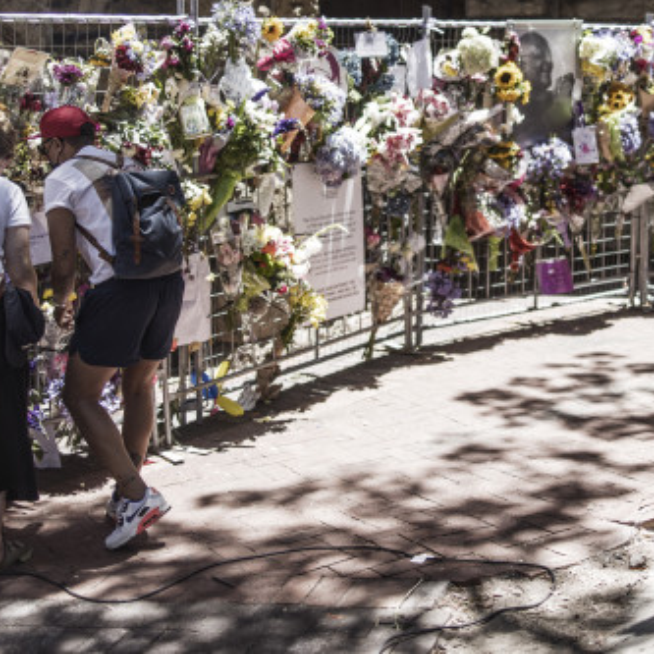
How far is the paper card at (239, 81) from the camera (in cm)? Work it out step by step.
Edges: (237, 59), (237, 104)
True size ≈ 24.0 cm
Size in pixels = 104 − 59 = 45 px
Focal length ≈ 1240 px
Depth = focal length × true size / size in pixels = 1240 × 24.0 / 45 = 661.3 cm
